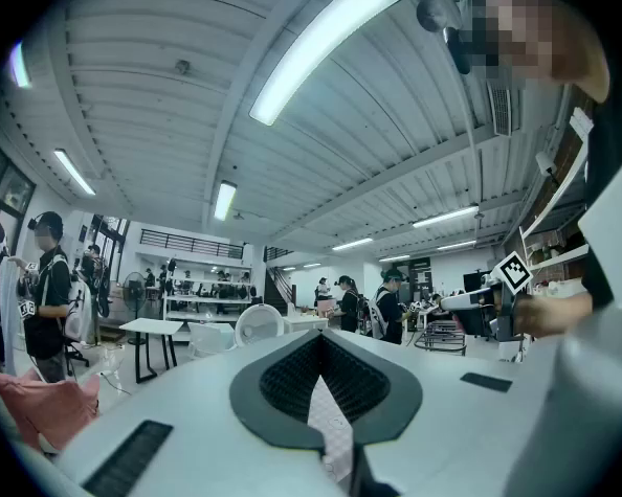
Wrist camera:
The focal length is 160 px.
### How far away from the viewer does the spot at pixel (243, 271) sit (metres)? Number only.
4.070

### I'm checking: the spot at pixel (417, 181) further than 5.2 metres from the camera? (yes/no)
no

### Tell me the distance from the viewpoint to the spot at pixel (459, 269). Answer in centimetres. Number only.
425.7

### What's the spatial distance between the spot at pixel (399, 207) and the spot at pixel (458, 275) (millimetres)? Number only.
3976

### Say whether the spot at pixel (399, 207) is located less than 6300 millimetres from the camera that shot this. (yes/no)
yes

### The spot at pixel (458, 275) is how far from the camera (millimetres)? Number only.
4255

